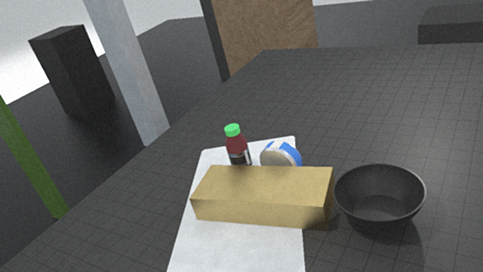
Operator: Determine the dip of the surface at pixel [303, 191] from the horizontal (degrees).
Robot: roughly 0°
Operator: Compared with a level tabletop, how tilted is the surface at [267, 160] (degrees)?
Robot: roughly 90°
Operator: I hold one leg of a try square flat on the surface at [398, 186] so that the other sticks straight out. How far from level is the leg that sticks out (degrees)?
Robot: roughly 34°
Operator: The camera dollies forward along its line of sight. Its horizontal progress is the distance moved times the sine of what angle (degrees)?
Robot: roughly 60°
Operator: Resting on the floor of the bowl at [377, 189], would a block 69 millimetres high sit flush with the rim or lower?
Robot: no
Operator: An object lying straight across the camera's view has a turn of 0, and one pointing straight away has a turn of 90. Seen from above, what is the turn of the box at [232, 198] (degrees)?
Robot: roughly 20°
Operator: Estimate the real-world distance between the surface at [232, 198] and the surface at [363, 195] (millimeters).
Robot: roughly 238 millimetres
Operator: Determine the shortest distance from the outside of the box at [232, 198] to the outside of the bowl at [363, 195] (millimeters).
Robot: roughly 9 millimetres
